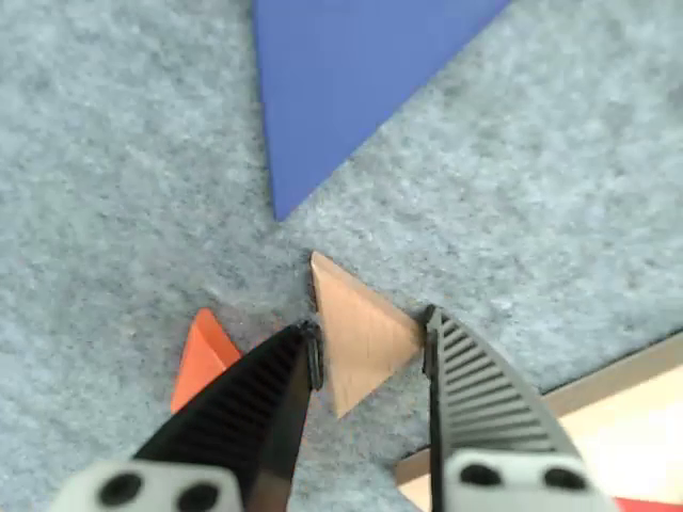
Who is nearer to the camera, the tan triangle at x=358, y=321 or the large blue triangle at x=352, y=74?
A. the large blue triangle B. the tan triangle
A
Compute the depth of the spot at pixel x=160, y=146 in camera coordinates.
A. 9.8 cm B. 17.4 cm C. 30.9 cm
A
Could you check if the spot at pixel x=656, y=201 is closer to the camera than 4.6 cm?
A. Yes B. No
B
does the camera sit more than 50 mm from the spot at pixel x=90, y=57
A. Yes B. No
A
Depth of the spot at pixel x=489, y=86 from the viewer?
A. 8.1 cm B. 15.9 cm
A
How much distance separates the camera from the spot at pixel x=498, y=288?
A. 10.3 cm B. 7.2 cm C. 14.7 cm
A
